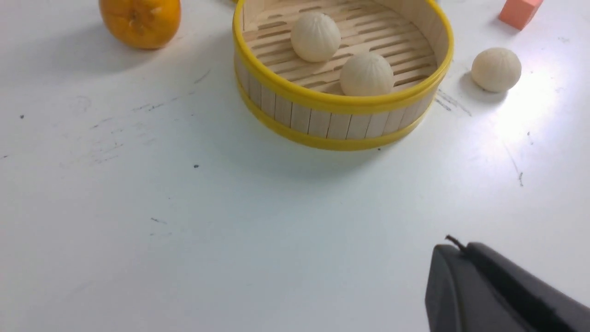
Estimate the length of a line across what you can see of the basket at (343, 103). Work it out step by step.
Physical size: about 20.4 cm
Opposite edges: (235, 75), (444, 75)
Size in the image = 444 - 235 = 209 px
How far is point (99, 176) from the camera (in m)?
0.373
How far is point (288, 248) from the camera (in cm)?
34.8
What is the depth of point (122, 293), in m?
0.316
